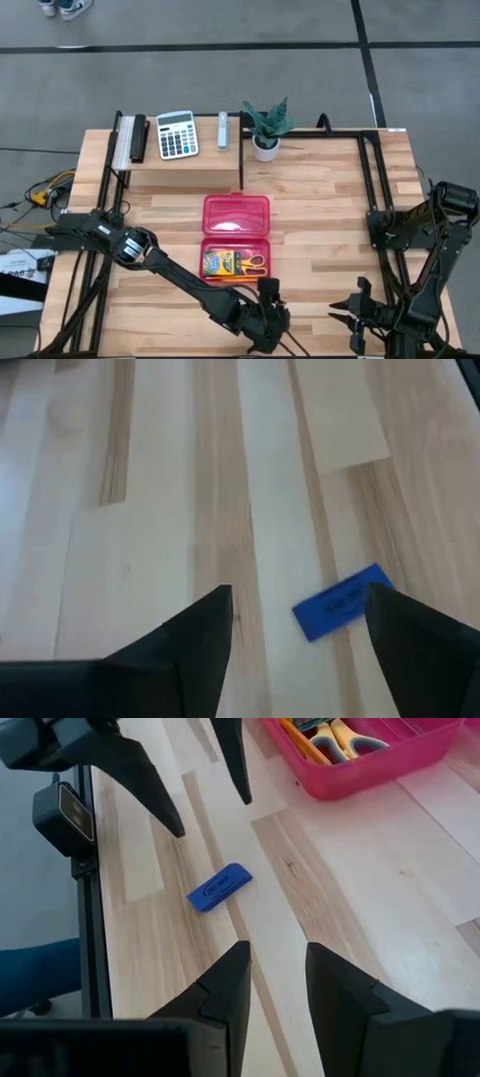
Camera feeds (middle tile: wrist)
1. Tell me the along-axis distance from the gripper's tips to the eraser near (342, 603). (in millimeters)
Approx. 45 millimeters.
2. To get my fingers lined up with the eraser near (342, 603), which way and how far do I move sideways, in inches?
Right by 1.1 inches.
